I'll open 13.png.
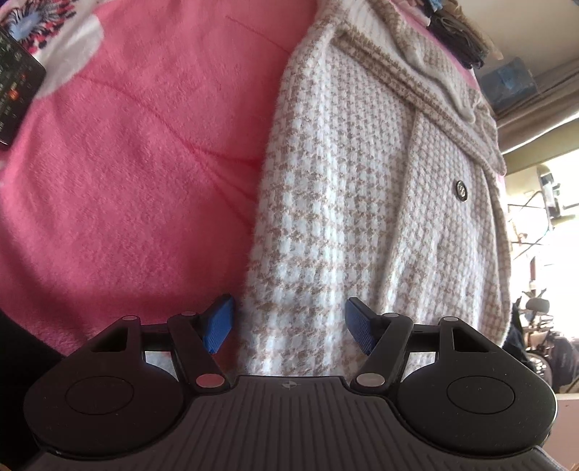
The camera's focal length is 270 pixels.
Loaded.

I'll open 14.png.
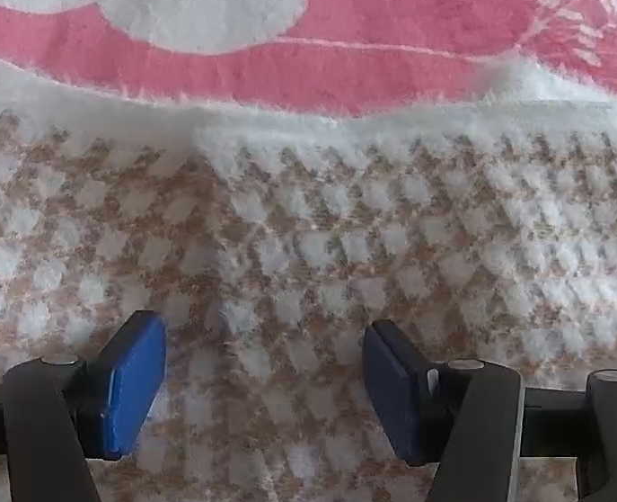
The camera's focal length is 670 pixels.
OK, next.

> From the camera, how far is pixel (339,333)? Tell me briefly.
16.3cm from the camera.
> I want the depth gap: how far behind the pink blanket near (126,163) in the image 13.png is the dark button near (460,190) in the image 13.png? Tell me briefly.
Roughly 15.3cm farther from the camera.
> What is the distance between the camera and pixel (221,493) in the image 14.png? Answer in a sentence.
It's 14.2cm away.
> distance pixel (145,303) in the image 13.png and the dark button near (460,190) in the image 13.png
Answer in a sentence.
They're about 34.6cm apart.
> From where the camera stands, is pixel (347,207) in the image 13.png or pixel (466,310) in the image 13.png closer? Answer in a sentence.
That would be pixel (347,207) in the image 13.png.
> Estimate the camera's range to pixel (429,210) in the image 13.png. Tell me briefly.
Close to 24.8cm.
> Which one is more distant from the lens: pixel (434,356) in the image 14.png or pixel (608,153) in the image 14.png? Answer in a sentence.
Pixel (608,153) in the image 14.png is the more distant one.
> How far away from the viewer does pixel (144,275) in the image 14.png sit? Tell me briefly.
Close to 16.0cm.
